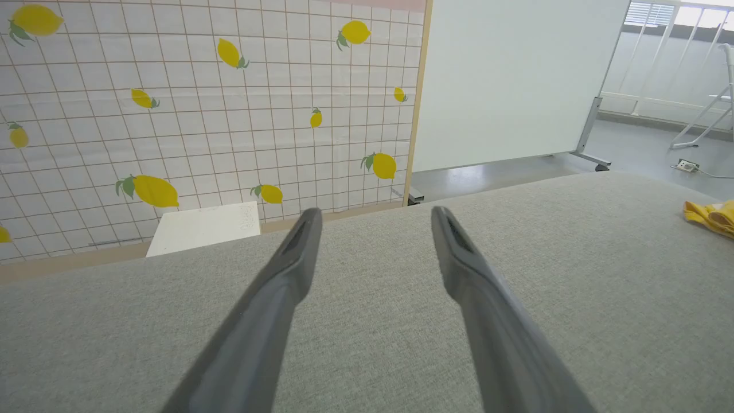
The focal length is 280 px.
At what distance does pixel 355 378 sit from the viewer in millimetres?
148

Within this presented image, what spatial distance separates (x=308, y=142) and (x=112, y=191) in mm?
455

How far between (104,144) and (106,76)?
0.14 m

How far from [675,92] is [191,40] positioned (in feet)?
10.41

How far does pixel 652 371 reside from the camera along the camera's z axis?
0.15 meters

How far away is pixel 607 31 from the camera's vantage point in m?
1.20

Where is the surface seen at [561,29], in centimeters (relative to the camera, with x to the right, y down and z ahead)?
(79.8, -68.1, 109.9)

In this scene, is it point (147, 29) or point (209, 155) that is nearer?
point (147, 29)

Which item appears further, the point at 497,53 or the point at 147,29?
the point at 497,53

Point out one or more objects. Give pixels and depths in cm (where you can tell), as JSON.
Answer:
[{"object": "wheeled stand", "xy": [515, 80], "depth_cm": 112.6}, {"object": "lemon-patterned tiled wall", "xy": [200, 102], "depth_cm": 59.3}, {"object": "garment", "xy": [714, 217]}]

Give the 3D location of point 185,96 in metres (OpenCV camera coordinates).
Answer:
(-0.379, -0.211, 0.577)

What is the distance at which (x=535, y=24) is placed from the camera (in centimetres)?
104.1

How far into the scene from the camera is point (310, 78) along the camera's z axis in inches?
25.97

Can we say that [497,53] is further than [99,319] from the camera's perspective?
Yes

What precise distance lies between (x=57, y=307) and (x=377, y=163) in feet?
2.37

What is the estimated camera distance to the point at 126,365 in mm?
149

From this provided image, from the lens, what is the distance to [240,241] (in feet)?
0.88

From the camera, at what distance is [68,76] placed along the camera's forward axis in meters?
0.48
